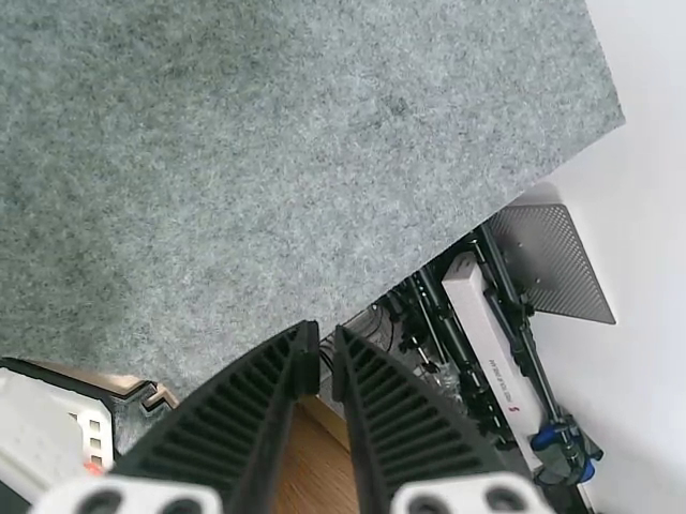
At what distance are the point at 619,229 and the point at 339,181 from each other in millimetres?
694

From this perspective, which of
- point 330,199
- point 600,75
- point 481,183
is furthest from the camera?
point 600,75

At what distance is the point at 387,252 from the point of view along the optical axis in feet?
1.063

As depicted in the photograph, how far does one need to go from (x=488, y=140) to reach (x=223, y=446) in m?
0.318

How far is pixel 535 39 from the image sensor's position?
1.208 ft

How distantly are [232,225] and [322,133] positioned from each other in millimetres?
79

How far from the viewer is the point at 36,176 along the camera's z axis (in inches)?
9.03

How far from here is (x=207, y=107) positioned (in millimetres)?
262

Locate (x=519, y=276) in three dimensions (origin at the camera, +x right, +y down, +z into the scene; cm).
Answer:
(37.6, 4.3, 109.6)

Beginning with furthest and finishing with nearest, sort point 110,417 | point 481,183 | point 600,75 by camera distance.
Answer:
1. point 600,75
2. point 481,183
3. point 110,417

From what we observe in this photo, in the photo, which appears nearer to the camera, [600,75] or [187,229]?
[187,229]

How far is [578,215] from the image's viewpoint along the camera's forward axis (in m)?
0.873

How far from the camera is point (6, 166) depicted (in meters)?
0.223

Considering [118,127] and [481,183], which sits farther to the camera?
[481,183]

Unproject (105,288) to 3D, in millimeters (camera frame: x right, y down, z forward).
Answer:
(-126, 16, 247)

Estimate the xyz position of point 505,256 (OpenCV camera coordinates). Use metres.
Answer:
(0.341, -0.003, 1.087)

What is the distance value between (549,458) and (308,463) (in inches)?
40.63

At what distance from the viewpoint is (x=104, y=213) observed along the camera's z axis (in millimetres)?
244

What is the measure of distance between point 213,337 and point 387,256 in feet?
0.403

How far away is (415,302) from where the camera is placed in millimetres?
1144

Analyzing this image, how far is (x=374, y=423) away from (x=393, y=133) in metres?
0.251

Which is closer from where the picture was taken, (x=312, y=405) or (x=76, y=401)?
(x=76, y=401)

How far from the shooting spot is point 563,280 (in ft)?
3.272
